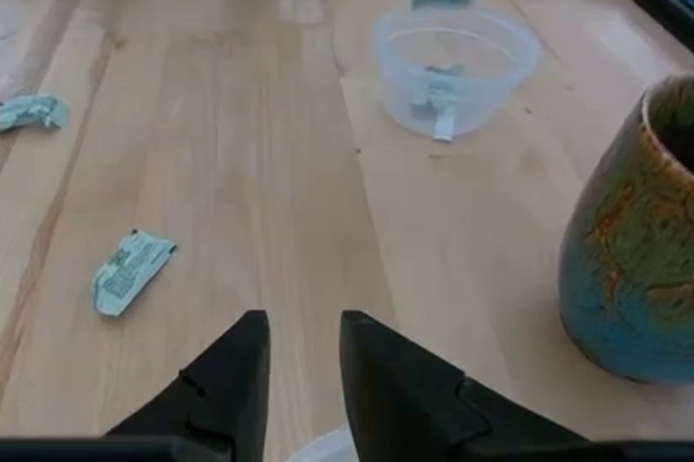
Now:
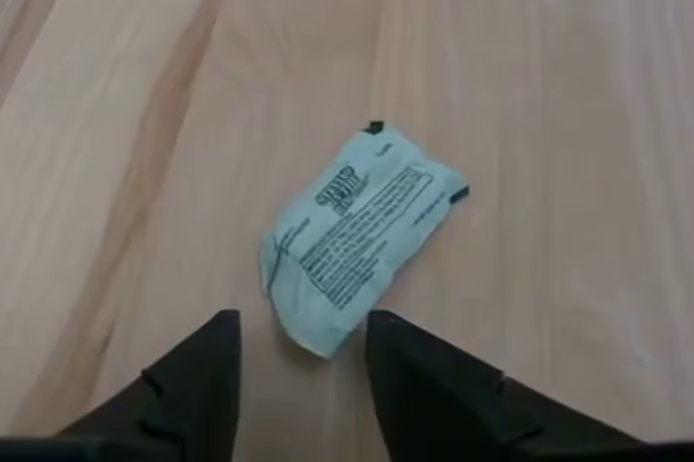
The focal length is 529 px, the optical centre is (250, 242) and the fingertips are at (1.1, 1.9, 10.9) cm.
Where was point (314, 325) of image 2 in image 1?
[110, 305]
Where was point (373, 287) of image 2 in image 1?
[135, 288]
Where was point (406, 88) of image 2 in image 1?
[150, 211]
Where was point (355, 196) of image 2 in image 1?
[125, 259]
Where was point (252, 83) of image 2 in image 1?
[81, 223]
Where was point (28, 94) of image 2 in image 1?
out of view
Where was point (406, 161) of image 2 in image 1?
[146, 241]
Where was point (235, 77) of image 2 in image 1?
[74, 223]
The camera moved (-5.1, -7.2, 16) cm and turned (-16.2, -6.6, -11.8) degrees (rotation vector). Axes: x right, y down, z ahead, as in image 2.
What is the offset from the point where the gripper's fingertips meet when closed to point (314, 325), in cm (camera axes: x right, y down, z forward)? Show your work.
Same point in image 1: (110, 305)
Lens distortion: small
Corrected for the turn = (110, 305) rotated by (16.2, 6.6, 11.8) degrees = (178, 132)
Disparity in y = 132 − 325 = -193 px
Pixels from centre = 132 − 242 = -110 px
Depth = (focal length × move down − pixels from centre × move ahead) / disparity = (529 × (-7.2) − (-110) × 16) / (-193) = (-3808.8 − (-1760)) / (-193) = -2048.8 / (-193) = 10.6 cm
Right of the camera = (x − centre x) × depth / focal length = (314 − 250) × 10.6 / 529 = 1.3 cm
Down from the camera = (y − centre y) × depth / focal length = (325 − 242) × 10.6 / 529 = 1.7 cm
Offset = (right, down, depth) − fingertips = (1.3, 1.7, 10.6) − (1.1, 1.9, 10.9) = (0.2, -0.2, -0.3) cm
Between the fingers? yes
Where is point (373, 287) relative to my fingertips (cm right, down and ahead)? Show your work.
Same point in image 1: (135, 288)
Lens distortion: small
Corrected for the turn = (135, 288) rotated by (16.2, 6.6, 11.8) degrees = (204, 120)
Disparity in x = 204 − 373 = -169 px
Pixels from centre = 204 − 250 = -46 px
Depth = (focal length × move right − pixels from centre × move ahead) / disparity = (529 × (-5.1) − (-46) × 16) / (-169) = (-2697.9 − (-736)) / (-169) = -1961.9 / (-169) = 11.6 cm
Right of the camera = (x − centre x) × depth / focal length = (373 − 250) × 11.6 / 529 = 2.7 cm
Down from the camera = (y − centre y) × depth / focal length = (287 − 242) × 11.6 / 529 = 1.0 cm
Offset = (right, down, depth) − fingertips = (2.7, 1.0, 11.6) − (1.1, 1.9, 10.9) = (1.6, -0.9, 0.7) cm
Between the fingers? maybe
